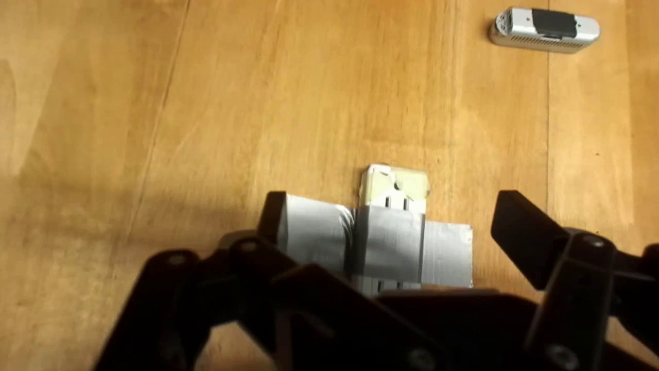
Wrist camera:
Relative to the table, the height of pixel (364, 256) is 27 mm.
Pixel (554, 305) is 204 mm above the table.
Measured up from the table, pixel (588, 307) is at 205 mm.
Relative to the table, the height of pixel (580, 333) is 211 mm.
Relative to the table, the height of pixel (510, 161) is 0 mm.
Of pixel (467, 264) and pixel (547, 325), pixel (467, 264) is lower.
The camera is 280 mm above the table.
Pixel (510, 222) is 147 mm above the table.
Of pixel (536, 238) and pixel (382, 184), pixel (536, 238) is higher.
